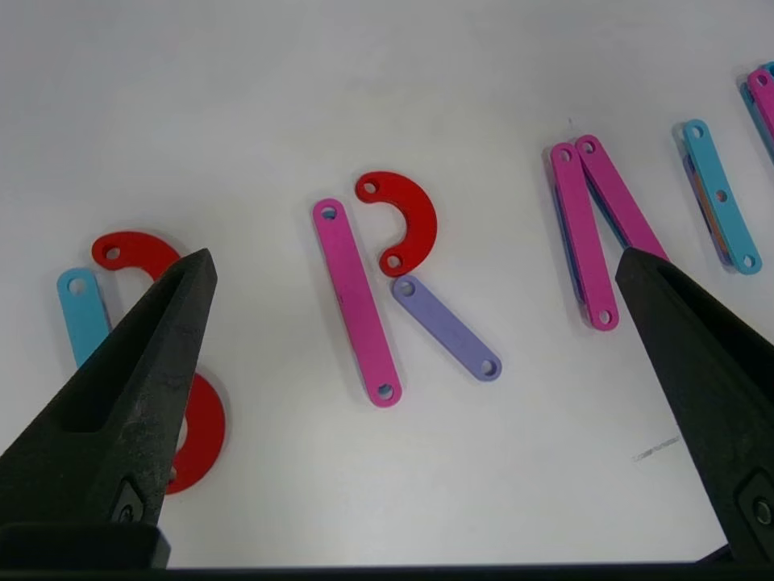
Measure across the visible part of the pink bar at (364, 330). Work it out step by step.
Physical size ≈ 13.2 cm
Opposite edges: (323, 199), (389, 406)
Apparent size = √((389 - 323)² + (406 - 199)²) = 217 px
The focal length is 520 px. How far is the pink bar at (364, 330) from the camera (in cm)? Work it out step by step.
Depth = focal length × physical size / apparent size = 520 × 13.2 / 217 = 31.6 cm
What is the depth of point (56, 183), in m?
0.307
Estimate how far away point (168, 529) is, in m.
0.283
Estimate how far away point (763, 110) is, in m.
0.394
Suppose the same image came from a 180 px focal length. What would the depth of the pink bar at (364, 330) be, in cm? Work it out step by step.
Depth = focal length × physical size / apparent size = 180 × 13.2 / 217 = 10.9 cm
